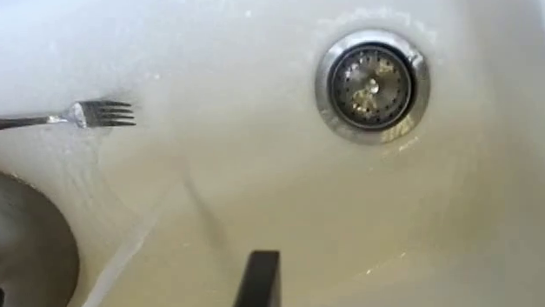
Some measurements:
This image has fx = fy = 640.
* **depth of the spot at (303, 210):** 65.5 centimeters
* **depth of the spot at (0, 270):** 59.2 centimeters
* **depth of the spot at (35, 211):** 64.6 centimeters
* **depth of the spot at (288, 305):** 67.7 centimeters
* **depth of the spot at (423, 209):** 63.8 centimeters
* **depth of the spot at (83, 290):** 70.5 centimeters
